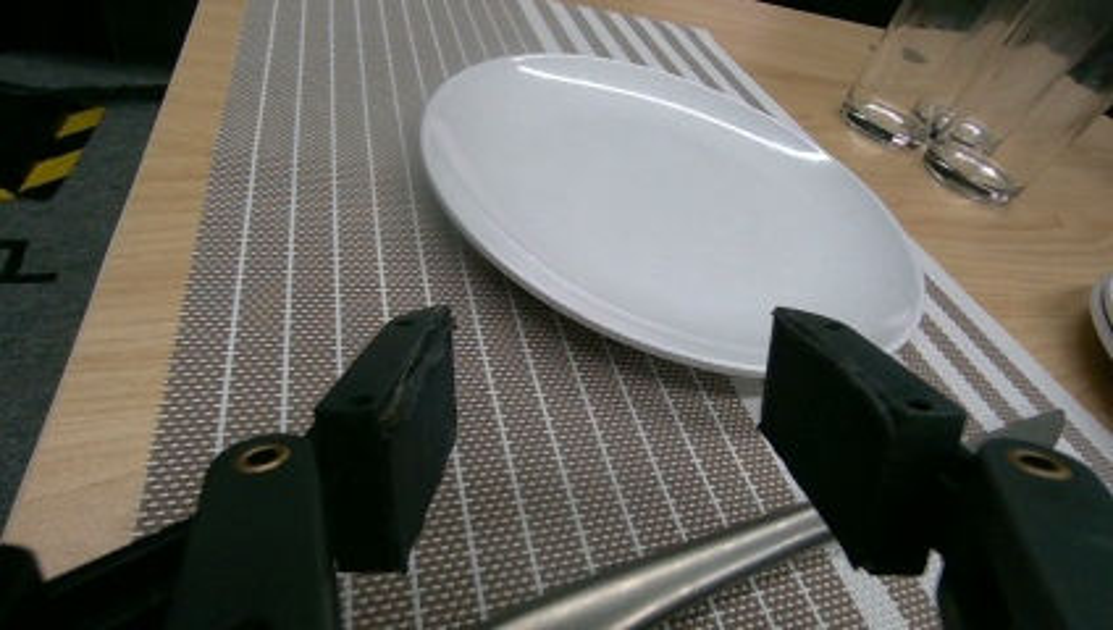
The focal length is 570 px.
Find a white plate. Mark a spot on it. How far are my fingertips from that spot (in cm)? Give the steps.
Where the fingertips would meet: at (606, 354), depth ≈ 11.4 cm
White plate: at (662, 211), depth ≈ 22.9 cm
Ahead = object depth - fingertip depth = 22.9 - 11.4 = 11.5 cm
Right of the fingertips ≈ 3.2 cm
Down from the fingertips ≈ -5.0 cm
Total distance = sqrt(ahead^2 + right^2 + down^2) = sqrt(11.5^2 + 3.2^2 + (-5.0)^2) = 12.9 cm
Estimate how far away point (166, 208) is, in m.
0.171
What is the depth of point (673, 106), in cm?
28.9
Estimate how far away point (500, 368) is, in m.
0.160
